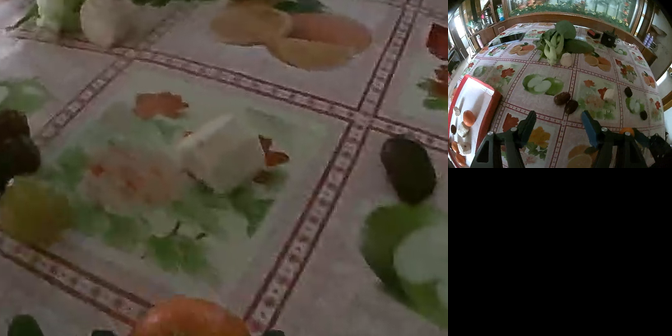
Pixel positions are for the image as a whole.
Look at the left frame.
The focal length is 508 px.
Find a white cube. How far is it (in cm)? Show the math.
Position in the image: (223, 158)
Opposite edges: (187, 175), (259, 133)
Size in pixels = √((259 - 187)² + (175 - 133)²) = 83 px
Real size ≈ 3.0 cm
Distance from the camera = focal length × real size / size in pixels = 508 × 3.0 / 83 = 18.4 cm
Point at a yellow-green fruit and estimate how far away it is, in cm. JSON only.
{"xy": [38, 210], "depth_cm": 18.9}
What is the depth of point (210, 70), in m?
0.238
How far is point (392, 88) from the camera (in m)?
0.219
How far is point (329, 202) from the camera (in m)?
0.181
